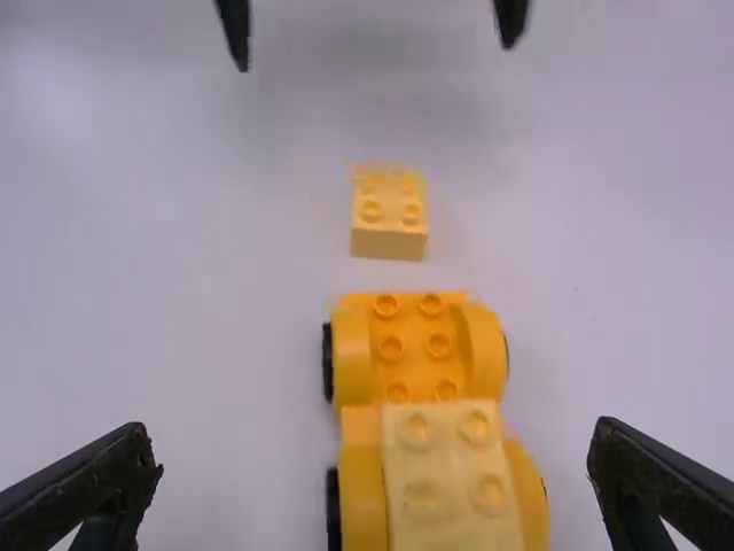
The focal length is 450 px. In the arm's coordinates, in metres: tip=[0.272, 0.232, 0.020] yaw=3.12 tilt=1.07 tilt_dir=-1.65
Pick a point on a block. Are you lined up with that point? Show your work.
Block: at (391, 198)
Spot straight below the gripper: (359, 477)
Gap right in the image ≈ 0.013 m
Gap up in the image ≈ 0.112 m
Image right, in the arm's axes = (cos(yaw), sin(yaw)) = (cos(3.12), sin(3.12)) = (-1.000, 0.022)
Image up, in the arm's axes = (-sin(yaw), cos(yaw)) = (-0.022, -1.000)
Move = gap right × image right + gap up × image up = 0.013 × (-1.000, 0.022) + 0.112 × (-0.022, -1.000) = (-0.015, -0.112) m
New position = tip + move = (0.272, 0.232) + (-0.015, -0.112) = (0.257, 0.120) m
Distance to move = √((-0.015)² + (-0.112)²) = 0.113 m
Lined up (within 0.02 m)? 0.113 ≥ 0.02, so no
